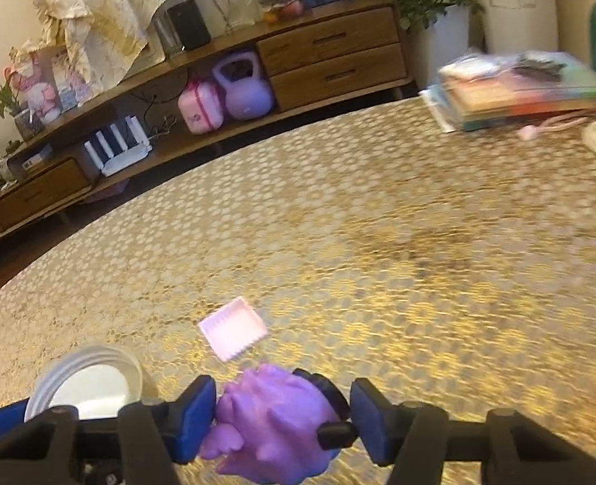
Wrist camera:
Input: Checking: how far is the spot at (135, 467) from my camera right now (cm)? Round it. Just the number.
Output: 6
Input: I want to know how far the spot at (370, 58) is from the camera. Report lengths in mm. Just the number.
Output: 1397
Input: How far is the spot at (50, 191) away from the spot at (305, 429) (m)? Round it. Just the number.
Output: 1.82
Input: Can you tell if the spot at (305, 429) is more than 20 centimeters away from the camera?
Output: no
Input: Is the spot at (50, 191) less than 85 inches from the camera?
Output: yes
